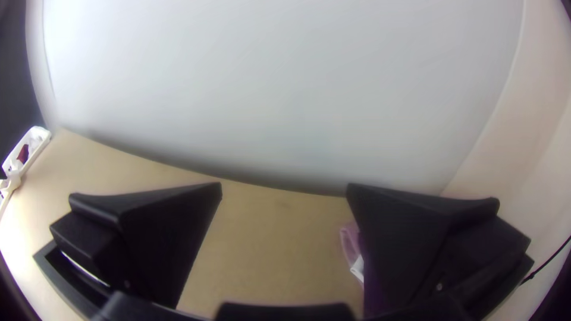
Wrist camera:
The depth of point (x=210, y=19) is 34.9 centimetres.
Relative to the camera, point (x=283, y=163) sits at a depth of 55.5 centimetres.
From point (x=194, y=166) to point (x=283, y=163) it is 28.6 centimetres.
